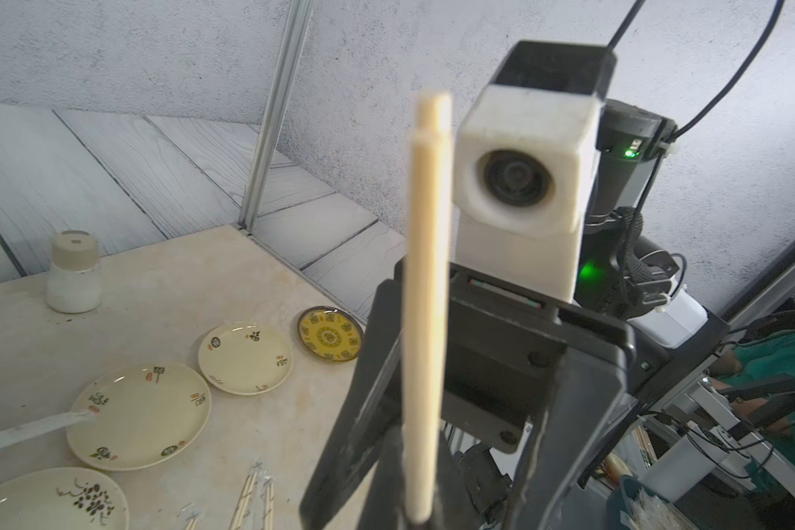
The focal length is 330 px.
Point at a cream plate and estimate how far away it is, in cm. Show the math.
Position in the image: (149, 401)
Endpoints: (118, 370), (159, 462)
Apparent size = √((159 - 118)² + (462 - 370)²) = 101 px
Real size ≈ 14.1 cm
Distance from the camera = focal length · real size / apparent size = 330 · 14.1 / 101 = 46.1 cm
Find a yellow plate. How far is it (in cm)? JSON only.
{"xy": [330, 331], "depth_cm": 71.8}
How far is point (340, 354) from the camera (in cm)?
68.1
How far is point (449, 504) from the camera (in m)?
0.07
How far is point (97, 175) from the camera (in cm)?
55.7
